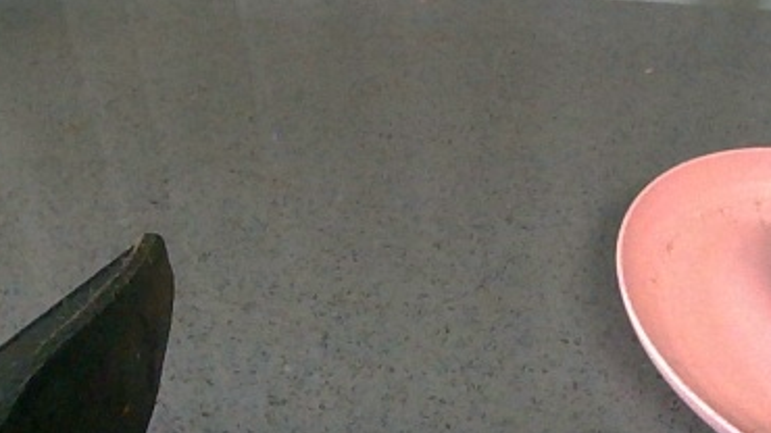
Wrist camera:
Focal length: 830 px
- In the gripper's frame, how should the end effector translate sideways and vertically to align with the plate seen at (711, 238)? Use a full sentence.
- In the gripper frame, pointing the fingers straight at the plate seen at (711, 238) calls for a shift of 151 millimetres right and 228 millimetres down.
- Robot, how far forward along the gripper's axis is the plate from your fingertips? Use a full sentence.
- Projected onto the approach axis, the distance from the fingertips to the plate comes to 279 millimetres.
